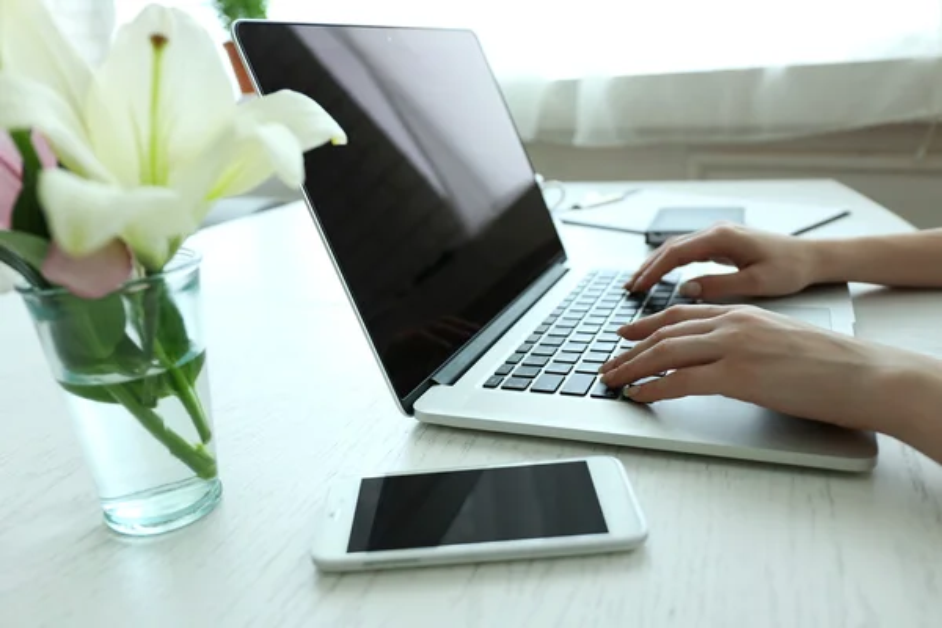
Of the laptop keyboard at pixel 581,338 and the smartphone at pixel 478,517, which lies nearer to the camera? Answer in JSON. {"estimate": "smartphone"}
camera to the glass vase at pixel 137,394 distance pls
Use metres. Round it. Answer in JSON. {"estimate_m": 0.52}
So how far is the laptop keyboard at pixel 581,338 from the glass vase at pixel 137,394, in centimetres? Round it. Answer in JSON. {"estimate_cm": 29}
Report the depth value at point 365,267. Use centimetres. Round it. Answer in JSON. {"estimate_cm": 64}
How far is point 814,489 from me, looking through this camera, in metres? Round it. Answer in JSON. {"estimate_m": 0.55}
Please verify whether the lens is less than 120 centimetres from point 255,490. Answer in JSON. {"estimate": true}
